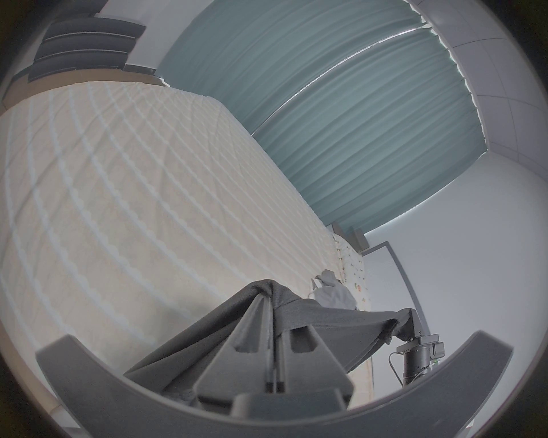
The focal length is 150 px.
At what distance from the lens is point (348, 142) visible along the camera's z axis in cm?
122.1

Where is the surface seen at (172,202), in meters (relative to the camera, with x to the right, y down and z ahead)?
(-0.246, -0.041, 0.318)

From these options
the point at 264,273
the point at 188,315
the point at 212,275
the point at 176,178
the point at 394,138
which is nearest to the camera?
the point at 188,315

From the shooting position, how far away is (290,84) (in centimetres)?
105.6

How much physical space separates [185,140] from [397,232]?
6.285 feet

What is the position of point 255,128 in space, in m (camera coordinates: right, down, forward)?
(-0.182, -0.899, 1.327)

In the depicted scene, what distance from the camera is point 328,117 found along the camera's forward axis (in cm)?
115.2

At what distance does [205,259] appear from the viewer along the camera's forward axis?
319 mm

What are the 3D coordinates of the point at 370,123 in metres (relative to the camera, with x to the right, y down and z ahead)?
(0.908, -0.888, 1.075)

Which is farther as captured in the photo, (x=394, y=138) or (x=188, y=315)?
(x=394, y=138)

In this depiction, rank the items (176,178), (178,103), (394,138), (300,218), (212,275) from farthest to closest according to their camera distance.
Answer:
(394,138), (300,218), (178,103), (176,178), (212,275)

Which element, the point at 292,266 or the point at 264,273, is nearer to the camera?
the point at 264,273

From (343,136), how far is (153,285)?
1.602 metres

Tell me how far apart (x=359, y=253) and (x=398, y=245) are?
42.5 cm

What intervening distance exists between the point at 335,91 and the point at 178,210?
1532 millimetres

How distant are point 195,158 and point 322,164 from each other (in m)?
1.258

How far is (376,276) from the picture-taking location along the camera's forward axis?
44.43 inches

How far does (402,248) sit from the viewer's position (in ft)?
3.740

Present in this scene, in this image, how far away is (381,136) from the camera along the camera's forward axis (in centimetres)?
110.9

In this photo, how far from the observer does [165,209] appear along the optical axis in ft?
0.963

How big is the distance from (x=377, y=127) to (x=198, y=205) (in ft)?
5.252

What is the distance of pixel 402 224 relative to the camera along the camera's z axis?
4.325 feet

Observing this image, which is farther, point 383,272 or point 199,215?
point 383,272
